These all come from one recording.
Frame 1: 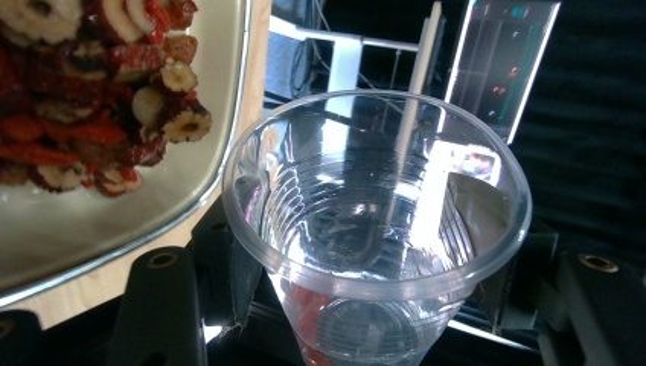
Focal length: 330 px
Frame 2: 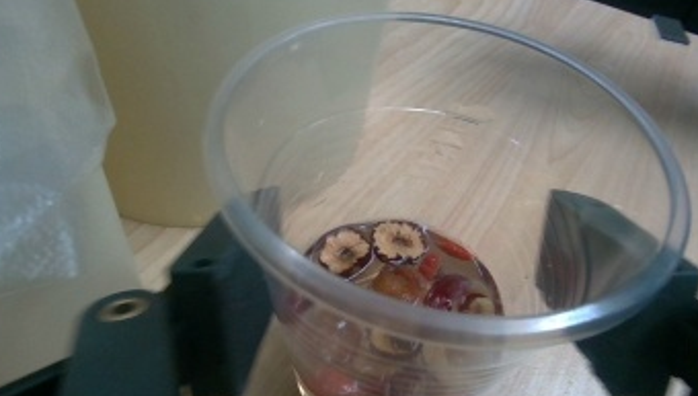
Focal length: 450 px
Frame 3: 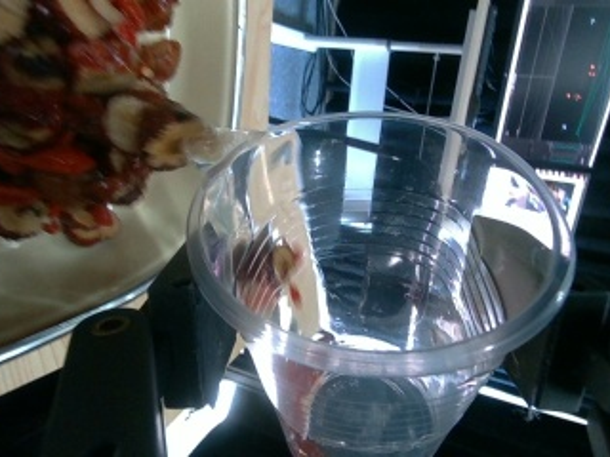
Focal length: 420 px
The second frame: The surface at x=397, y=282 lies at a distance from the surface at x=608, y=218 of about 4.5 cm.
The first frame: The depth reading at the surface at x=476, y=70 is 164.9 cm.
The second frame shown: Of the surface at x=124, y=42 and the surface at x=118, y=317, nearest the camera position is the surface at x=118, y=317.
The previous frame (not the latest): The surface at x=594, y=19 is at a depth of 35.0 cm.
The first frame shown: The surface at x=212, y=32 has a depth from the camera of 14.7 cm.
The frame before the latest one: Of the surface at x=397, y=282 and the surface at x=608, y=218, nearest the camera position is the surface at x=608, y=218.
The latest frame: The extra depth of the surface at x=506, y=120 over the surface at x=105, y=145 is 156.5 cm.
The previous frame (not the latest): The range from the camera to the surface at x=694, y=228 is 19.4 cm.
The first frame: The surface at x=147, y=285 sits 5.9 cm from the camera.
